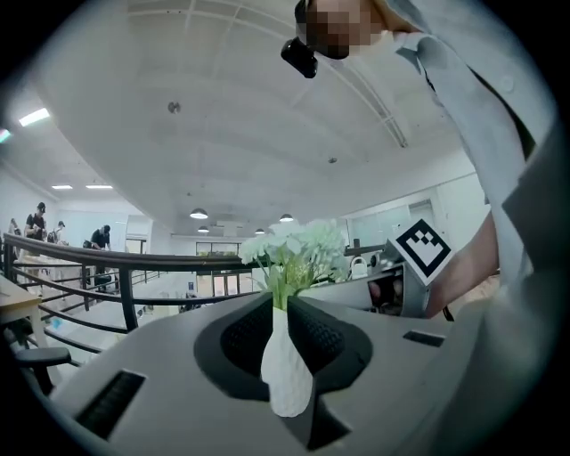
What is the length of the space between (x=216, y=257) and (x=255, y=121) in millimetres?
2872

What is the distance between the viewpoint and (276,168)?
394.2 centimetres

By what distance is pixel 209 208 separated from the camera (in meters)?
5.69

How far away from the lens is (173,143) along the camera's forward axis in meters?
2.31

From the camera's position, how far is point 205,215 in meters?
3.54

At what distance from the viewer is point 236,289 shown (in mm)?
7395

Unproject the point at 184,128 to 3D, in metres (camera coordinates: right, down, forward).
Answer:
(-2.154, -2.111, 2.064)

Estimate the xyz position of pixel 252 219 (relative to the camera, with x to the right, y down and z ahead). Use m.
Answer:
(-1.791, -0.436, 7.014)

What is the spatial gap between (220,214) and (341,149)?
5757mm

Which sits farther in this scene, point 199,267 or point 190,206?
point 190,206

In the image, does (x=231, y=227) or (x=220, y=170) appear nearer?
(x=220, y=170)

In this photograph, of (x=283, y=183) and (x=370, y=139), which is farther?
(x=283, y=183)

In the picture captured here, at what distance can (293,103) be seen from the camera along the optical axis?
195.1cm

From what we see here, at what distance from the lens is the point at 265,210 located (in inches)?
263.48

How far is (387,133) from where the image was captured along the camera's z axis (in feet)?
7.80

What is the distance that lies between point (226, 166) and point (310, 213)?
356.3cm

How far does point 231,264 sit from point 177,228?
682.5 cm

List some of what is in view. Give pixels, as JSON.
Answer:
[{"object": "vase", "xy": [287, 375]}]
